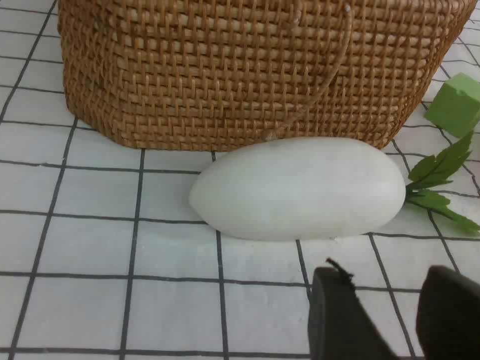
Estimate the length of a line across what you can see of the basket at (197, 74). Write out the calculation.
Real span ≈ 24.0 cm
Edge pixels: (63, 75), (432, 75)
Apparent span = 432 − 63 = 369 px
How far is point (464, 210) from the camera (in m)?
0.298
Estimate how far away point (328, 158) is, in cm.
23.9
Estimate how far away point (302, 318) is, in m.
0.224
